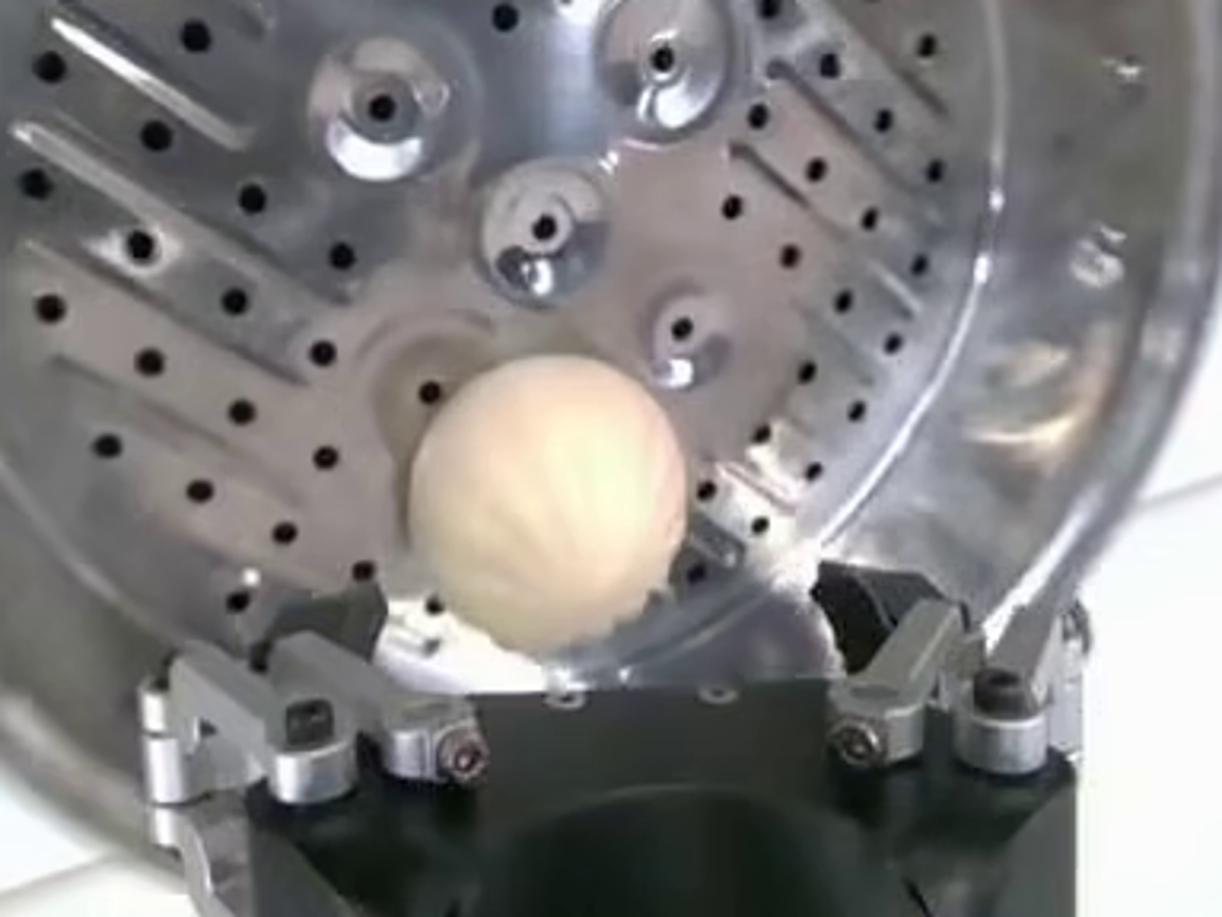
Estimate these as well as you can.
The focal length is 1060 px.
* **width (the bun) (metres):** 0.066
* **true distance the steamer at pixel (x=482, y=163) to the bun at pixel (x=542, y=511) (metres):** 0.082
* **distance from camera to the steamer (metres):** 0.250
